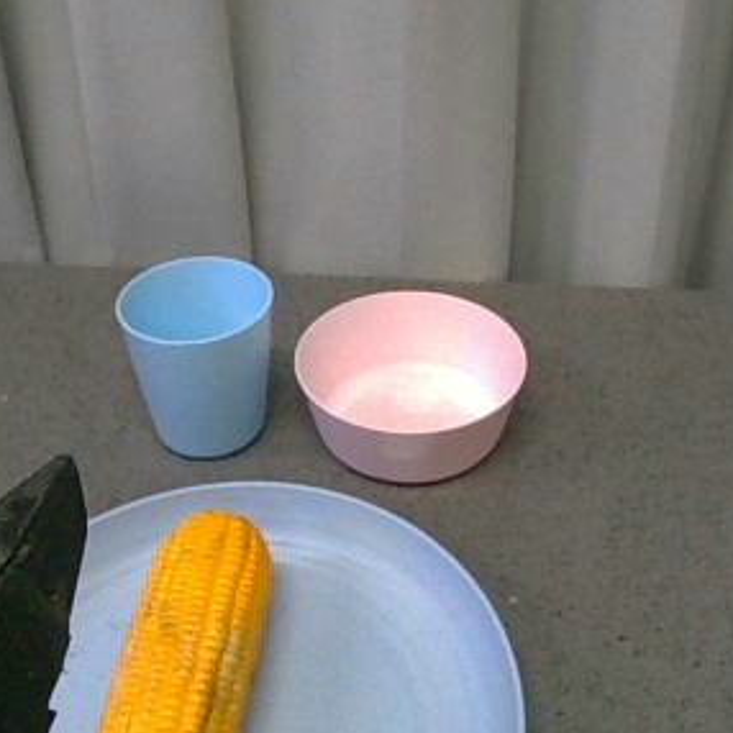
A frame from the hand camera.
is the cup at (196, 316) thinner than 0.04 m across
No
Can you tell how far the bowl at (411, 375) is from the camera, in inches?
22.9 in
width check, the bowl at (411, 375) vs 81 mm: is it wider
Yes
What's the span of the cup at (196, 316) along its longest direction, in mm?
104 mm
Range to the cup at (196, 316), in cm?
55.0 cm
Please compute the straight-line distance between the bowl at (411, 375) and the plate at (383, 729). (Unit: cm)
22.4 cm
